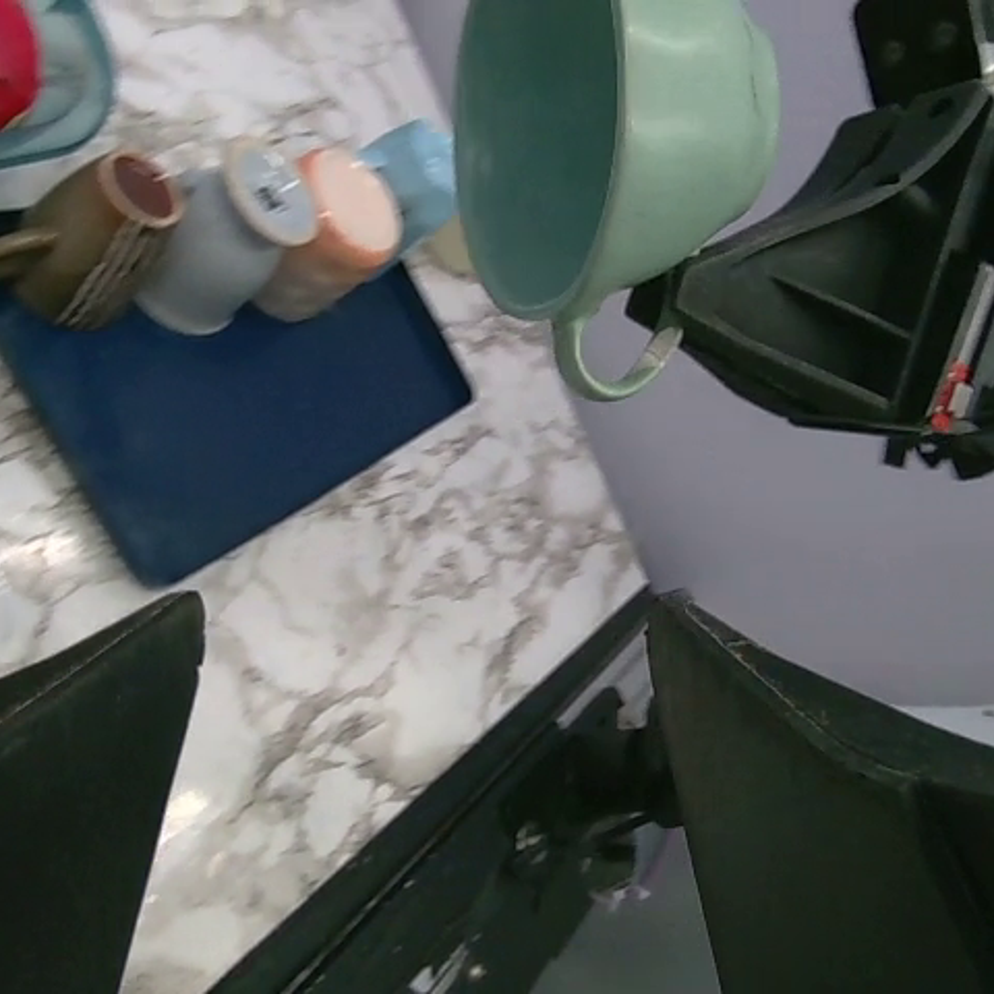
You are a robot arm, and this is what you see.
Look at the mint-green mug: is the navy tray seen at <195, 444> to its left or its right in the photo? left
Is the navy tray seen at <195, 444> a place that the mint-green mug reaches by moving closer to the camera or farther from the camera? farther
